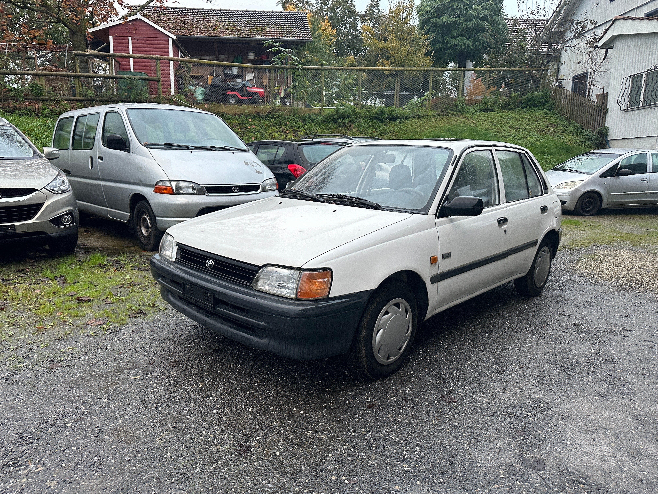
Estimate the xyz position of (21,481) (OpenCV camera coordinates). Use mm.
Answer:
(-1480, 1128, 2430)

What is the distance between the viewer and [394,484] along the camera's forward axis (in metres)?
2.48

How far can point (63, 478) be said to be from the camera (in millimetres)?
2461

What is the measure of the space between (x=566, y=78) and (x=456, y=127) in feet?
29.9

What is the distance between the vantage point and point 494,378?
3611mm

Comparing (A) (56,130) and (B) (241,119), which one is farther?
(B) (241,119)

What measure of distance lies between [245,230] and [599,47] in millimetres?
20353

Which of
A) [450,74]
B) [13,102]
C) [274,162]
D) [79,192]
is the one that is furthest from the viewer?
[450,74]

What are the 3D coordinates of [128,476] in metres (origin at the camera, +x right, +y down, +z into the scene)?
(-0.99, 1.13, 2.48)

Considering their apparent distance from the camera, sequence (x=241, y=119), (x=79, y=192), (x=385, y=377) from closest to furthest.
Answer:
(x=385, y=377) → (x=79, y=192) → (x=241, y=119)

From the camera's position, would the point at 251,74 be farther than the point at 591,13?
No

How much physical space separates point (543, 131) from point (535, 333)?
1746 cm

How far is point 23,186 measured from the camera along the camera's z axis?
226 inches

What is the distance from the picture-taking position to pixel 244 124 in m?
17.6

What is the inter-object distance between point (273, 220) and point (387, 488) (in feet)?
6.65

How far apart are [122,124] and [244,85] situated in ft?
37.6

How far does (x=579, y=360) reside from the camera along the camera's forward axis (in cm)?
391

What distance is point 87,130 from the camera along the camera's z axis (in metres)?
7.77

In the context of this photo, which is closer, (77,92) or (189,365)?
(189,365)

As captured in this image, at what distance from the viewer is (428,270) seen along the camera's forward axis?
3697mm

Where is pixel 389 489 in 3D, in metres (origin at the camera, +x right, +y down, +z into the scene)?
(0.29, 1.17, 2.44)

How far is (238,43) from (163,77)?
43.8 ft

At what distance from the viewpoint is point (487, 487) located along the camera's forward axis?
8.10 ft
